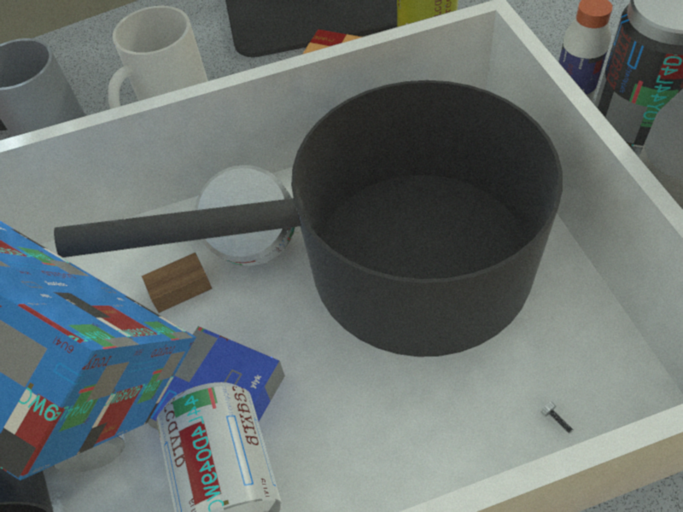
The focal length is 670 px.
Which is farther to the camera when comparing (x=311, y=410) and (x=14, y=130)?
(x=14, y=130)

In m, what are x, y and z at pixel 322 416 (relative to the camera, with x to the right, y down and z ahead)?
(-0.015, 0.123, 0.520)

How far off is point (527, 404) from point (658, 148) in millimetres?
209

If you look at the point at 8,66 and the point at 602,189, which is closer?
the point at 602,189

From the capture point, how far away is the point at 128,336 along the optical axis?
34.9 cm

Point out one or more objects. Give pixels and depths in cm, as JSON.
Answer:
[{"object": "bolt", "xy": [556, 416], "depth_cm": 49.7}, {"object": "block", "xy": [176, 282], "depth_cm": 57.6}, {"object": "bottle", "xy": [587, 44], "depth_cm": 63.2}, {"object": "mug", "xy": [160, 64], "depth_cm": 63.0}]

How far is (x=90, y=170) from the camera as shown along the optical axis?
1.941 feet

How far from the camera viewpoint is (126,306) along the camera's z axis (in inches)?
16.45

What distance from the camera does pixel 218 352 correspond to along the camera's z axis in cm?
52.5

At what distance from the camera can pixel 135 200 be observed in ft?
2.088

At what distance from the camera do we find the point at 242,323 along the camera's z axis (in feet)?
1.878

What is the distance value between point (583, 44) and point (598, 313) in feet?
0.851

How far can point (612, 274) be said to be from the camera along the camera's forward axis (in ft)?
1.808

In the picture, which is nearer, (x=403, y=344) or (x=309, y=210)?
(x=403, y=344)

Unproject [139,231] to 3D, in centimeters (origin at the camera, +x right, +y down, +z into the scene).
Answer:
(-14.0, -1.7, 46.7)

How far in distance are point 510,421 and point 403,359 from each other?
9.5cm

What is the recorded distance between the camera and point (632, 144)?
64.7 centimetres

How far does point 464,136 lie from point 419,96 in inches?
2.23
